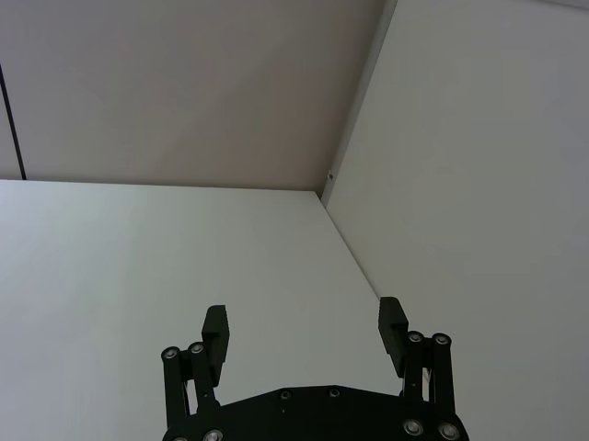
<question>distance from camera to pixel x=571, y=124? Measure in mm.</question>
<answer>Close to 245 millimetres.</answer>
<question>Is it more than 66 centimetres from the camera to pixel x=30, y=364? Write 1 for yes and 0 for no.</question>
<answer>0</answer>
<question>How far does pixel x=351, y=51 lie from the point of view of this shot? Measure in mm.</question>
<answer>Roughly 478 millimetres from the viewpoint.</answer>
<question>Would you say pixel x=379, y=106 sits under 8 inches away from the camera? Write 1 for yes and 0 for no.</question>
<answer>0</answer>
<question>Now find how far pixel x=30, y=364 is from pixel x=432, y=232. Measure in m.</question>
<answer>Just about 0.380 metres.</answer>
